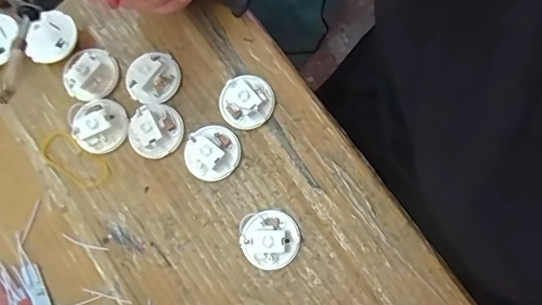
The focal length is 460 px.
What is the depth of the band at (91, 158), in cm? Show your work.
Edges: (44, 139), (105, 182)
Actual span ≈ 5.3 cm
Apparent span = √((105 - 44)² + (182 - 139)²) = 75 px
Distance from the camera = focal length × actual span / apparent span = 460 × 5.3 / 75 = 32.5 cm
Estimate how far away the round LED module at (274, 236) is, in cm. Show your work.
Edges: (239, 240), (301, 240)
Actual span ≈ 4.1 cm
Apparent span = 301 - 239 = 62 px
Distance from the camera = focal length × actual span / apparent span = 460 × 4.1 / 62 = 30.4 cm
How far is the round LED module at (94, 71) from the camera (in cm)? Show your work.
Edges: (62, 75), (120, 75)
Actual span ≈ 4.1 cm
Apparent span = 120 - 62 = 58 px
Distance from the camera = focal length × actual span / apparent span = 460 × 4.1 / 58 = 32.5 cm
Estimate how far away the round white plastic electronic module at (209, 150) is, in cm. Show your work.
Edges: (183, 153), (241, 153)
Actual span ≈ 4.0 cm
Apparent span = 241 - 183 = 58 px
Distance from the camera = focal length × actual span / apparent span = 460 × 4.0 / 58 = 31.7 cm
